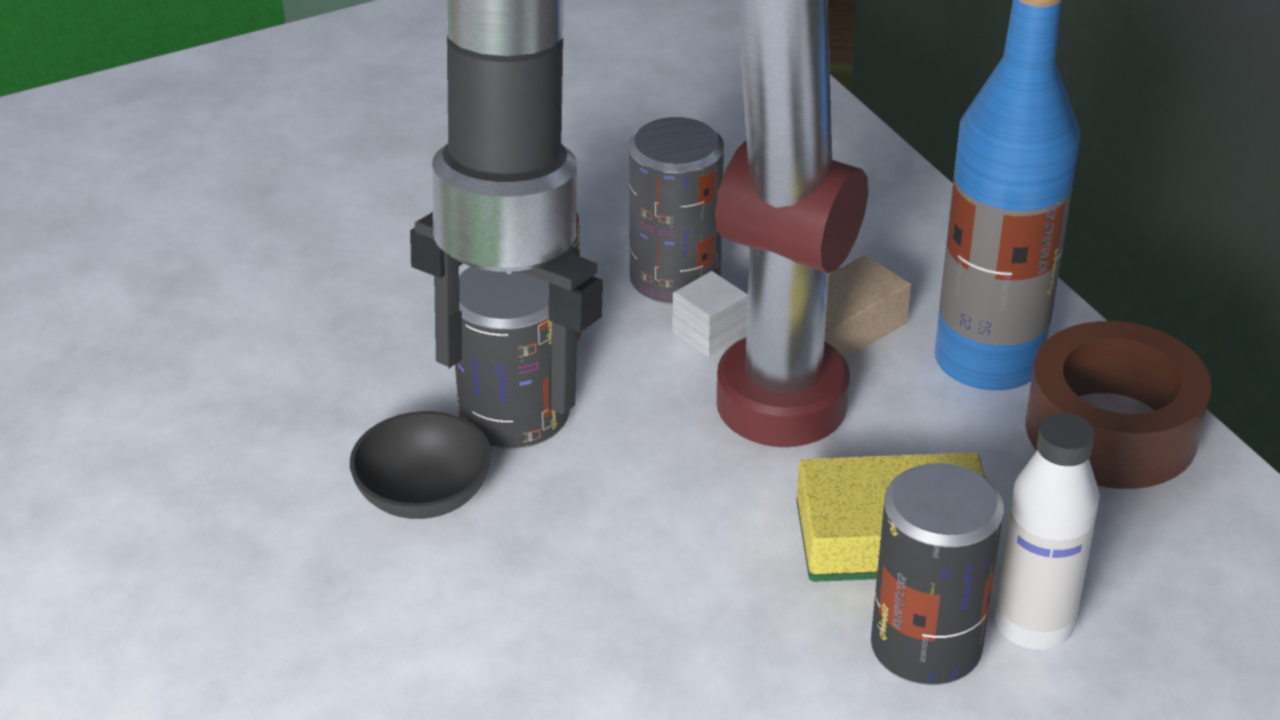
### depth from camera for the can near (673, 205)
It's 1.41 metres away.

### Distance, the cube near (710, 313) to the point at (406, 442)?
About 0.23 metres apart.

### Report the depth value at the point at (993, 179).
Approximately 1.29 metres.

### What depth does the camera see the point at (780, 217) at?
Approximately 1.25 metres.

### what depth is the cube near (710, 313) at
About 1.40 metres.

